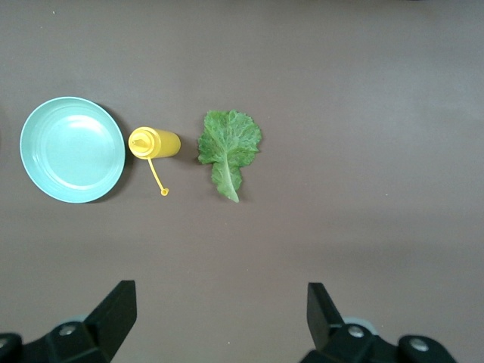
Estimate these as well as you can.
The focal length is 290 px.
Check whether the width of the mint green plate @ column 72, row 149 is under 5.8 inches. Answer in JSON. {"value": false}
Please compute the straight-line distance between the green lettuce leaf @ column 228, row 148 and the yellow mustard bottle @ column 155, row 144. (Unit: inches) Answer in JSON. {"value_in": 6.2}
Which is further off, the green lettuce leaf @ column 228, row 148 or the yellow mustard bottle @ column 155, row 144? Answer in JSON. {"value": "green lettuce leaf"}
